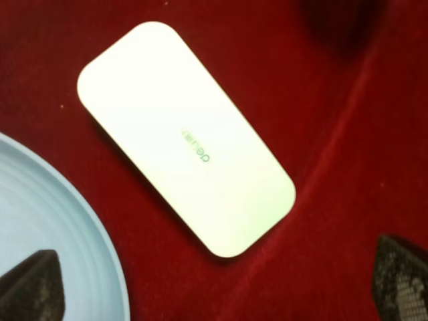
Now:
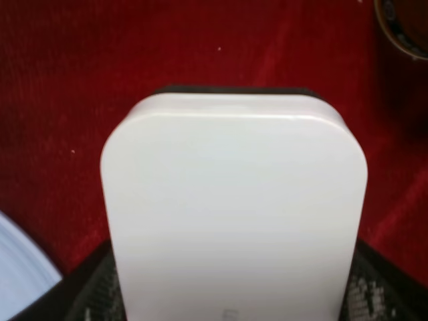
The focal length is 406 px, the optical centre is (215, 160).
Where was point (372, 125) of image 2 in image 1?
[314, 38]
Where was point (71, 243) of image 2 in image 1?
[82, 170]
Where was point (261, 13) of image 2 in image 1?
out of view
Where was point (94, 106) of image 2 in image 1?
[83, 51]
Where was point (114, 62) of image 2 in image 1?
[94, 12]
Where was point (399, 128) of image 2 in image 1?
[338, 38]
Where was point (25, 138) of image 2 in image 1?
[31, 85]
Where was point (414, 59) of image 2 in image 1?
out of view
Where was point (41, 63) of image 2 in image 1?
[35, 20]
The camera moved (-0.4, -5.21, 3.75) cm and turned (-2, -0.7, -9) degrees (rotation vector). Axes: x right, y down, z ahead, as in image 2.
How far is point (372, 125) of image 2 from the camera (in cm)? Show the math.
Match in image 1: (314, 38)
Lens distortion: small
Corrected for the turn = (314, 38) rotated by (2, 0.7, 9) degrees = (340, 40)
Disparity in y = 40 − 125 = -85 px
Pixels from centre = 40 − 160 = -120 px
Depth = (focal length × move down − pixels from centre × move ahead) / disparity = (406 × (-5.21) − (-120) × 3.75) / (-85) = (-2115.26 − (-450)) / (-85) = -1665.26 / (-85) = 19.6 cm
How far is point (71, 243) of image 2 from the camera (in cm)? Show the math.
Match in image 1: (82, 170)
Lens distortion: small
Corrected for the turn = (82, 170) rotated by (2, 0.7, 9) degrees = (89, 135)
Disparity in y = 135 − 243 = -108 px
Pixels from centre = 135 − 160 = -25 px
Depth = (focal length × move down − pixels from centre × move ahead) / disparity = (406 × (-5.21) − (-25) × 3.75) / (-108) = (-2115.26 − (-93.75)) / (-108) = -2021.51 / (-108) = 18.7 cm
